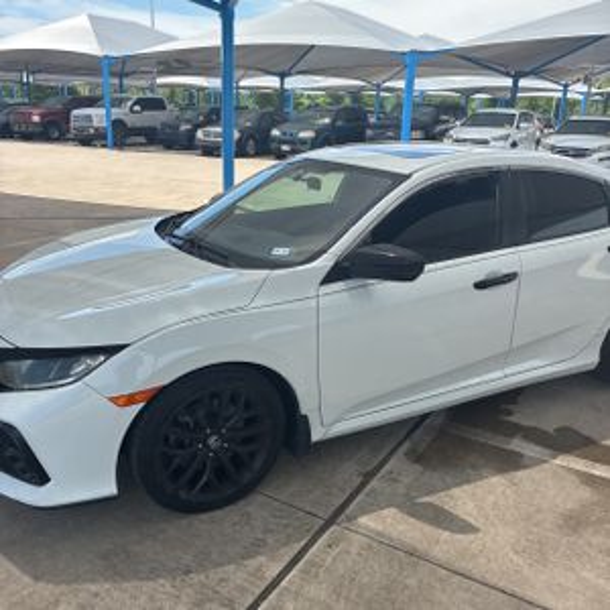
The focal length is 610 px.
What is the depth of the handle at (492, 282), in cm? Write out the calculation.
Endpoints: (473, 286), (518, 275)
Real size: about 22.2 cm
Size in pixels = sqrt((518 - 473)^2 + (286 - 275)^2) = 46 px
Depth = focal length * real size / size in pixels = 610 * 22.2 / 46 = 294.4 cm
